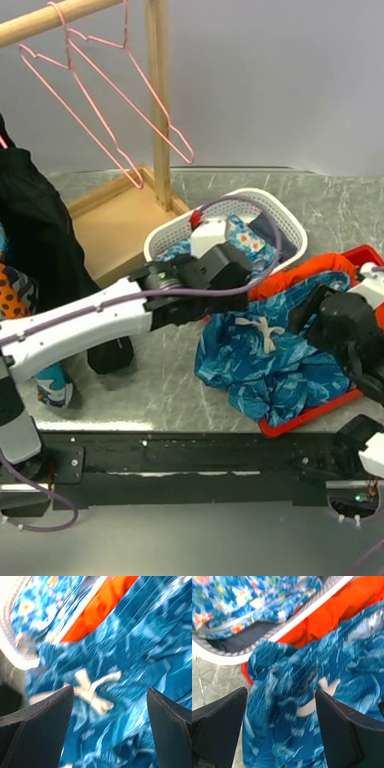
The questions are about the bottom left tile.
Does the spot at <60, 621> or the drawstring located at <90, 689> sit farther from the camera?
I think the spot at <60, 621>.
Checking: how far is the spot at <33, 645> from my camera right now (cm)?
39.5 cm from the camera.
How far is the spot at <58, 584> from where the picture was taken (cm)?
Roughly 37.8 cm from the viewpoint.
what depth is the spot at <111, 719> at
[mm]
About 230 mm.
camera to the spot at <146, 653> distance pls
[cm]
Its depth is about 24.4 cm.
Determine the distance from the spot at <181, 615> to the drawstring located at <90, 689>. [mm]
It comes to 162 mm.
